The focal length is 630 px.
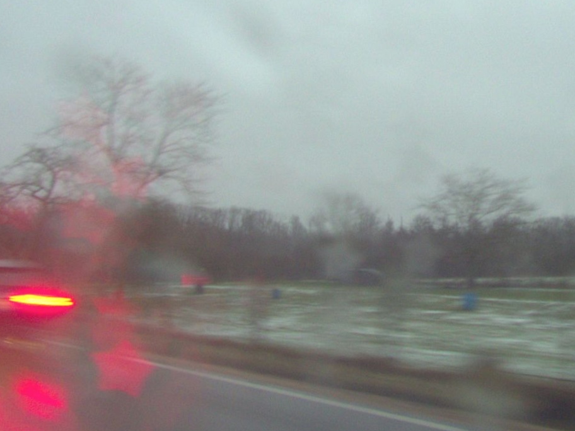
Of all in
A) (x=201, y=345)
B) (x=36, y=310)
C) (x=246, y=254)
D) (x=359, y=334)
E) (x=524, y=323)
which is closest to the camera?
(x=36, y=310)

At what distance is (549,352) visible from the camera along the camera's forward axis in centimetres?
1537

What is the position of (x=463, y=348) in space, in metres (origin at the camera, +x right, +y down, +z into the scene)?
(4.72, 3.45, 16.29)

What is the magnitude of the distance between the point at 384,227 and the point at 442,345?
4006 centimetres

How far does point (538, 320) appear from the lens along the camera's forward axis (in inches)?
913

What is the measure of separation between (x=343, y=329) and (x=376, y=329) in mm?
1138

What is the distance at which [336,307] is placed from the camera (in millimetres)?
31893

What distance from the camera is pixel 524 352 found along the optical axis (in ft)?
50.3

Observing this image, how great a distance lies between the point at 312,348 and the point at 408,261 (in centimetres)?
5757

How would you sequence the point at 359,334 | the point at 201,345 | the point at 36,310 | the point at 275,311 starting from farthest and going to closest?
the point at 275,311 → the point at 359,334 → the point at 201,345 → the point at 36,310

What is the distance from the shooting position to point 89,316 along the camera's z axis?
8.77 m

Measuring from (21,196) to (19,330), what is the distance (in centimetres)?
3544

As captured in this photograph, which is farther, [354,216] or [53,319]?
[354,216]

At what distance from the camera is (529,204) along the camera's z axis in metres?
45.9

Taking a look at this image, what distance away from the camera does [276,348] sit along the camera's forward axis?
17.2m

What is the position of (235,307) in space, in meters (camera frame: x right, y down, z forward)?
(-2.66, 4.74, 33.92)

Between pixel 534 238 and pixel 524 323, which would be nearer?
pixel 524 323

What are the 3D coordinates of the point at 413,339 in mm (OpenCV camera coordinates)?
(3718, 3590, 18194)

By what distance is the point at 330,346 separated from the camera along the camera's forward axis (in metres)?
16.9

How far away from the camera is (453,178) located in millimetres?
47083

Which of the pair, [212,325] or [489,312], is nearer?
[212,325]

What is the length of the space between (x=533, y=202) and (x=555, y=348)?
107 ft

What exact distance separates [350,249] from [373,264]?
1396 centimetres
